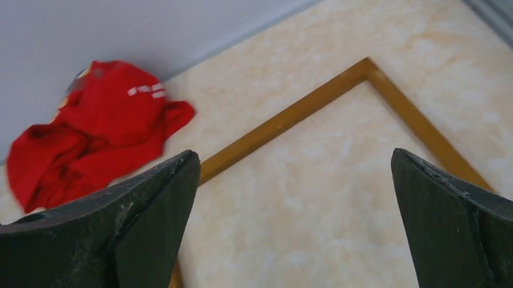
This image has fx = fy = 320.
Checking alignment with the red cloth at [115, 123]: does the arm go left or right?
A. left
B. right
A
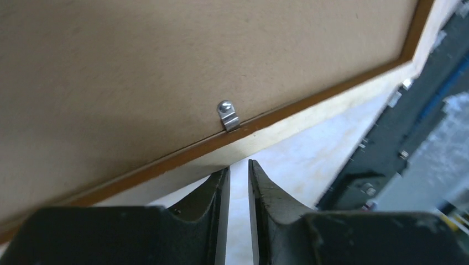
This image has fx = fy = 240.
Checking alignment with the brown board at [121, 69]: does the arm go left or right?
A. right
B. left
B
